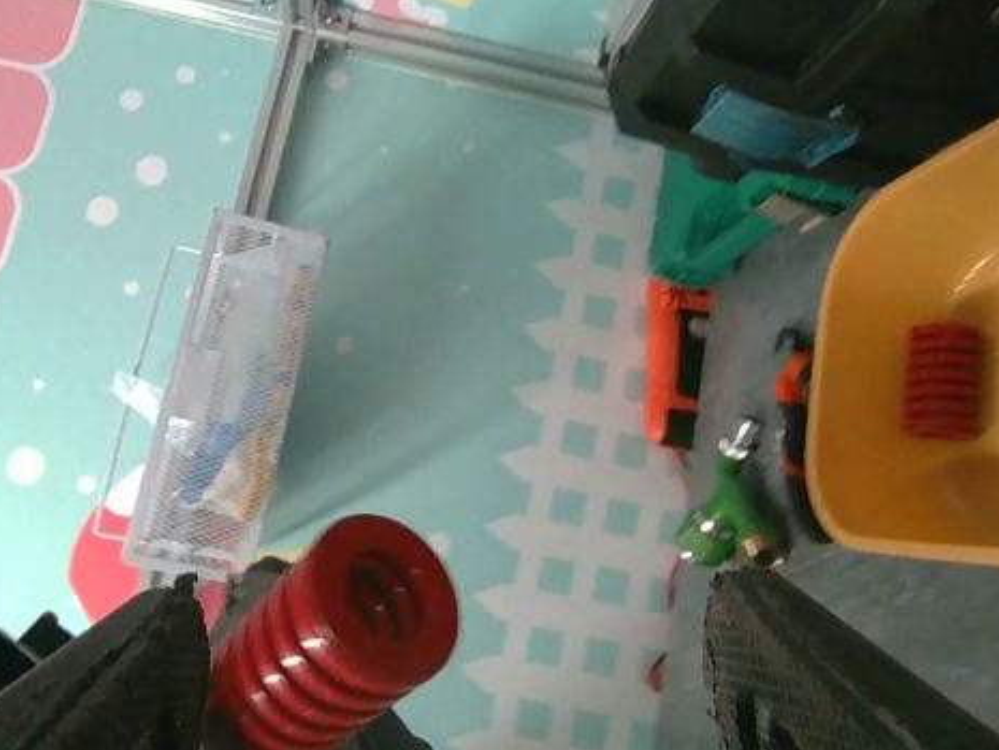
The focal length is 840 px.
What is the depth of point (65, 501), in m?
0.669
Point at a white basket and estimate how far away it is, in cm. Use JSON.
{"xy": [224, 413], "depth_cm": 57.9}
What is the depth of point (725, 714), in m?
0.092
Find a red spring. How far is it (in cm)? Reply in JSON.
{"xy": [944, 379], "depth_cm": 37.0}
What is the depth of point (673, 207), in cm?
69.1
